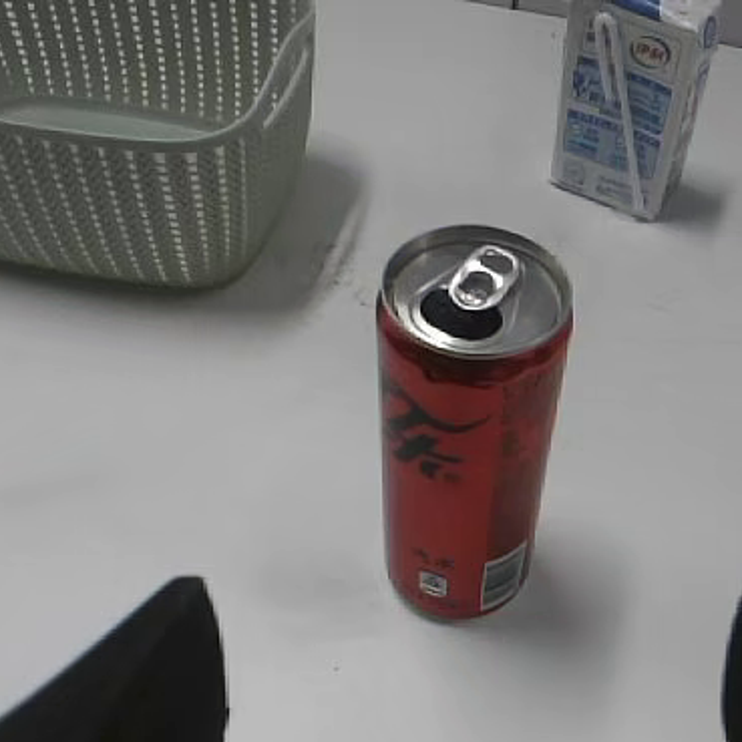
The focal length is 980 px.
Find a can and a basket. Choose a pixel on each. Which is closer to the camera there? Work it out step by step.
Can: at (475, 300), depth ≈ 26.2 cm
Basket: at (109, 139), depth ≈ 37.5 cm
Comparison: 26.2 < 37.5
Closer to the camera: can
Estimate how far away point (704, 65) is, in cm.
44.8
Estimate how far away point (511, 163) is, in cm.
54.9
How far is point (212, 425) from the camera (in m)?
0.418
